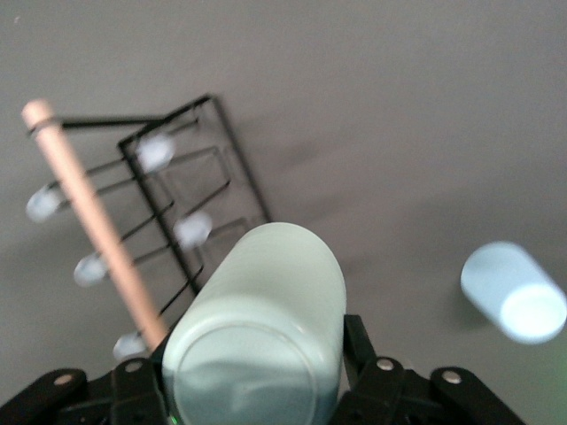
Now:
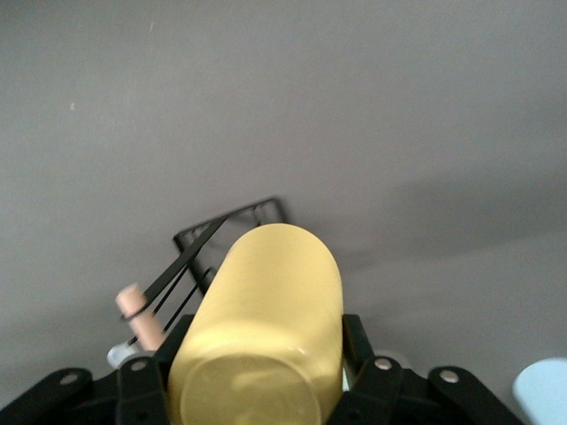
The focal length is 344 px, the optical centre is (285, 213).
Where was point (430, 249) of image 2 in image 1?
[361, 136]
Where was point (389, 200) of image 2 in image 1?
[317, 88]
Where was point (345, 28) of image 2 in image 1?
out of view
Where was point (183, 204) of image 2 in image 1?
[125, 112]
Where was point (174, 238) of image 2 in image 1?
[119, 145]
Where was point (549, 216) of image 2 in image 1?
[467, 91]
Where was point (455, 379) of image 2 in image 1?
on the gripper
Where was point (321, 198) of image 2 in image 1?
[253, 92]
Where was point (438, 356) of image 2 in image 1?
[383, 255]
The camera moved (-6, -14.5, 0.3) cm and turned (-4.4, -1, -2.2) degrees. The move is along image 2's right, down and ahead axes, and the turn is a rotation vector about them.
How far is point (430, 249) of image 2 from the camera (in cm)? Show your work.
Same point in image 1: (361, 136)
Lens distortion: small
Without the rotation = (361, 136) rotated by (4.4, 1, 2.2) degrees = (372, 111)
Disparity in y = 111 − 249 = -138 px
Pixels from centre = 111 − 213 = -102 px
Depth = (focal length × move down − pixels from centre × move ahead) / disparity = (344 × (-14.5) − (-102) × 0.3) / (-138) = (-4988 − (-30.6)) / (-138) = -4957.4 / (-138) = 35.9 cm
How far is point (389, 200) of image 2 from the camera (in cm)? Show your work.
Same point in image 1: (317, 88)
Lens distortion: small
Without the rotation = (317, 88) rotated by (4.4, 1, 2.2) degrees = (330, 58)
Disparity in y = 58 − 200 = -142 px
Pixels from centre = 58 − 213 = -155 px
Depth = (focal length × move down − pixels from centre × move ahead) / disparity = (344 × (-14.5) − (-155) × 0.3) / (-142) = (-4988 − (-46.5)) / (-142) = -4941.5 / (-142) = 34.8 cm
